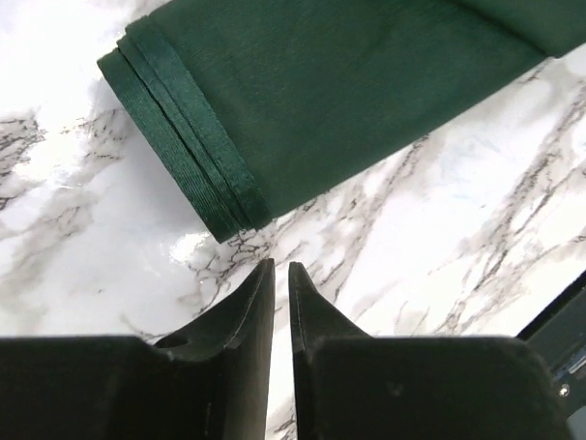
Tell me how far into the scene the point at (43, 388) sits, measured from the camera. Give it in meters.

0.032 metres

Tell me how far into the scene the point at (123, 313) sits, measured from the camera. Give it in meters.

0.172 metres

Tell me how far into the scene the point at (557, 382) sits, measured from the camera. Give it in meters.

0.295 metres

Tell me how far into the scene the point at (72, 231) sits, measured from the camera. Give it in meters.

0.150 metres

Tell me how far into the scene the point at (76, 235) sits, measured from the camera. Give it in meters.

0.151 metres

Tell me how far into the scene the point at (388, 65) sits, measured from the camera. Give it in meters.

0.130 metres

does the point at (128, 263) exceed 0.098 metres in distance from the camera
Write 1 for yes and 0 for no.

1

